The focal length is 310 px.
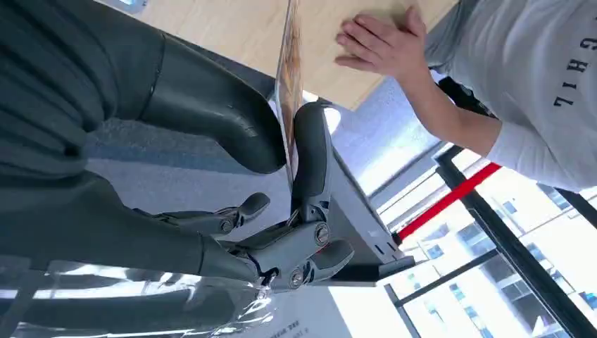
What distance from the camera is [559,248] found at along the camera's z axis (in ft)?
9.690

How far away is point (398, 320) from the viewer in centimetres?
344.1

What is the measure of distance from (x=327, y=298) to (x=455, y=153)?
204.2 centimetres

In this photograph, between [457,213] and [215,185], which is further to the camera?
[457,213]

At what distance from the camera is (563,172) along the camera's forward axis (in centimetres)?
68.1

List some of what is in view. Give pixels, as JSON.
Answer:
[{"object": "card", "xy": [288, 92]}]

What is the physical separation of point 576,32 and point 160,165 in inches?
65.85

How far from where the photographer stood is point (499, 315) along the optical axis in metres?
3.029

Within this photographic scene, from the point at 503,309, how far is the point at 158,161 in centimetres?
344.2

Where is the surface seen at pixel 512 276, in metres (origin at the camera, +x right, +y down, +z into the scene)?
(2.125, 1.047, 2.998)

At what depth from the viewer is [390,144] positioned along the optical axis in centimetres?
263.6

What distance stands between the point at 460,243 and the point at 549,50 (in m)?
3.169

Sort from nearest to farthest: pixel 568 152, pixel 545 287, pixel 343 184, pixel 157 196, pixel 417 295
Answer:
pixel 568 152 < pixel 343 184 < pixel 157 196 < pixel 545 287 < pixel 417 295

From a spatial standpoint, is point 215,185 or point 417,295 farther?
point 417,295

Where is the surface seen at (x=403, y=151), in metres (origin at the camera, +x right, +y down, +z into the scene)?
(0.983, -0.193, 2.886)

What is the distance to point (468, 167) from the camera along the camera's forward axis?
11.268 feet

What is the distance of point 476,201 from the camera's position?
308.8 centimetres

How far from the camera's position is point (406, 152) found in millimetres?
2941
